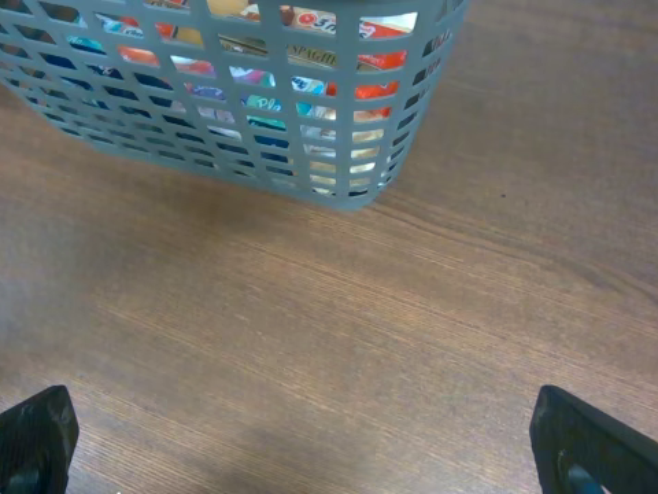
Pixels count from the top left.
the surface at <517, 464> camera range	340 mm
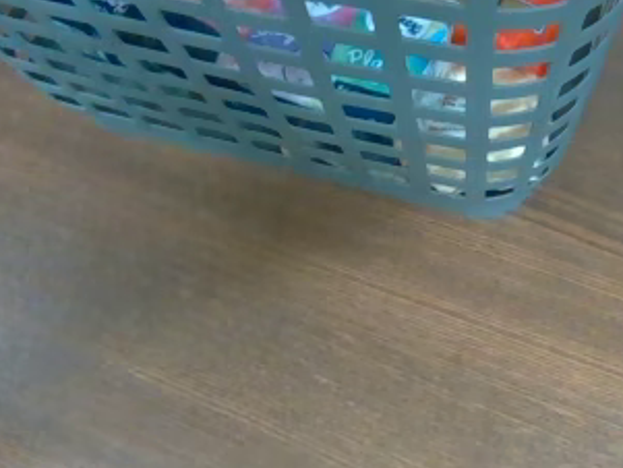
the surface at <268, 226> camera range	443 mm
